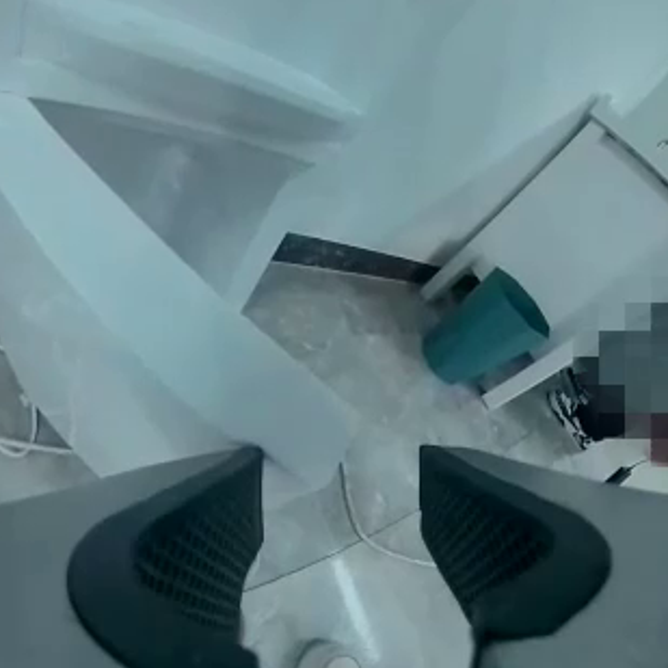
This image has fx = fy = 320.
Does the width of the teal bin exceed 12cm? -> Yes
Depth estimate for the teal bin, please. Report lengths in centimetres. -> 71.8
